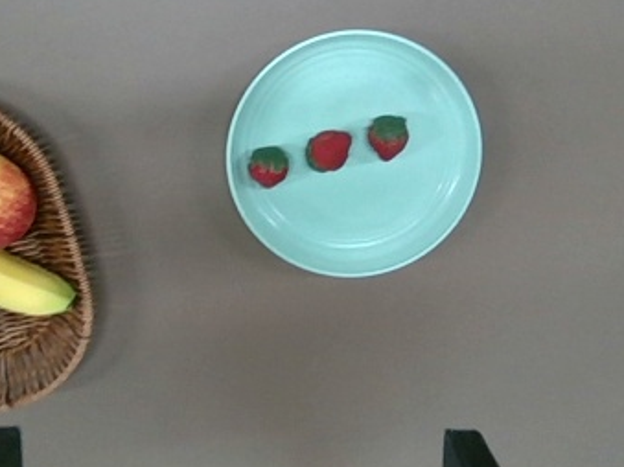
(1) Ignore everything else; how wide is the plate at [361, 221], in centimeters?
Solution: 19.7 centimeters
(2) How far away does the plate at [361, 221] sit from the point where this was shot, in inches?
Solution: 23.0 inches
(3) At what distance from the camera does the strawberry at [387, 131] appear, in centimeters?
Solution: 54.5 centimeters
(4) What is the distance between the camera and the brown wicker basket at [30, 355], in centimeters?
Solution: 61.0 centimeters
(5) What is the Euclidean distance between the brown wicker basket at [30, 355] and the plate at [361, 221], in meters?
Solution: 0.305 meters
